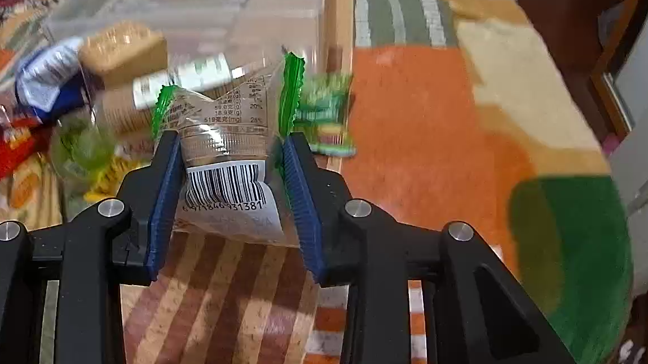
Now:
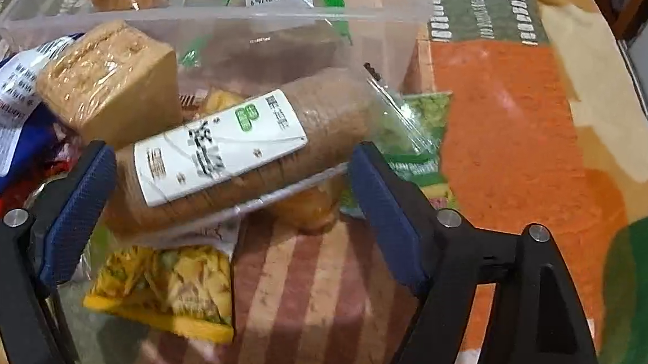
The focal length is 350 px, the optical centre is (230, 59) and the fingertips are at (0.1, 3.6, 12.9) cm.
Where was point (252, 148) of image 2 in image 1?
[200, 79]
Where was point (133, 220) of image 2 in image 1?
[127, 123]
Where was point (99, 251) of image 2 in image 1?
[104, 153]
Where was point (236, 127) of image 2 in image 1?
[193, 70]
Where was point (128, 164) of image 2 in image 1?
[129, 90]
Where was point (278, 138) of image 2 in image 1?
[215, 75]
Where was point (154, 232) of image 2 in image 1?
[139, 133]
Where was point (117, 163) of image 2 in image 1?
[124, 89]
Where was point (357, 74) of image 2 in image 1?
[275, 51]
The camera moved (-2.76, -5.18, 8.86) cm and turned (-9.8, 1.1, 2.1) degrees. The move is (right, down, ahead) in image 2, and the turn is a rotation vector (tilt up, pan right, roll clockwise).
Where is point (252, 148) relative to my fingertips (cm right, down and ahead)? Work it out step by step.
Match in image 1: (200, 79)
Lens distortion: small
Corrected for the turn = (200, 79) rotated by (9.8, -1.1, -2.1) degrees = (193, 20)
Parallax in y = 20 - 148 = -128 px
Pixels from centre = 20 - 59 = -39 px
Depth = (focal length · move down - pixels from centre · move ahead) / parallax = (350 · (-5.18) - (-39) · 8.86) / (-128) = (-1813 - (-345.54)) / (-128) = -1467.46 / (-128) = 11.5 cm
Right of the camera = (x - centre x) · depth / focal length = (252 - 230) · 11.5 / 350 = 0.7 cm
Down from the camera = (y - centre y) · depth / focal length = (148 - 59) · 11.5 / 350 = 2.9 cm
From the fingertips = (right, down, depth) - fingertips = (0.7, 2.9, 11.5) - (0.1, 3.6, 12.9) = (0.6, -0.7, -1.4) cm
Between the fingers? maybe
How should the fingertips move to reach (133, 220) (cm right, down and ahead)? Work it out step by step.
Match in image 1: (127, 123)
Lens distortion: too large to triangulate
Depth ≈ 10.9 cm
Right of the camera ≈ -3.4 cm
Down from the camera ≈ 5.6 cm
From the fingertips = (right, down, depth) - fingertips = (-3.4, 5.6, 10.9) - (0.1, 3.6, 12.9) = (-3.5, 2.0, -2.0) cm
Between the fingers? maybe
